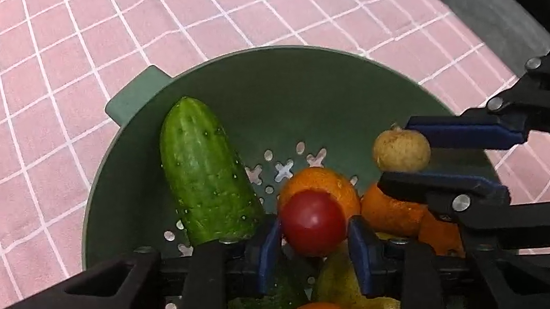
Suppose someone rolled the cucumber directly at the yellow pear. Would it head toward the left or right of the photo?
Right.
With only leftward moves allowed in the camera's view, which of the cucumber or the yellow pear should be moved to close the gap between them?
The yellow pear.
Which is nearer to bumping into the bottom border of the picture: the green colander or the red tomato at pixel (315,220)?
The red tomato.
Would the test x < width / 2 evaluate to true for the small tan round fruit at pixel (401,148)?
No.
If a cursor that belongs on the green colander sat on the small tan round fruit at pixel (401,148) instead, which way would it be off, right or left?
Right.
